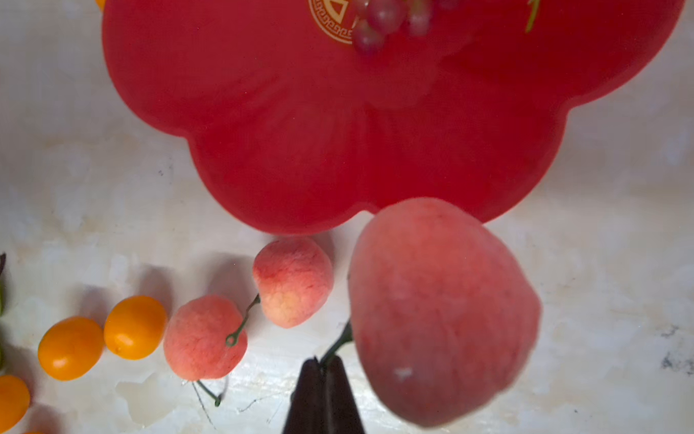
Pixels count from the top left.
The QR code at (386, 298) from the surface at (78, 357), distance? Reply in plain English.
This image doesn't seem to have a QR code in it.
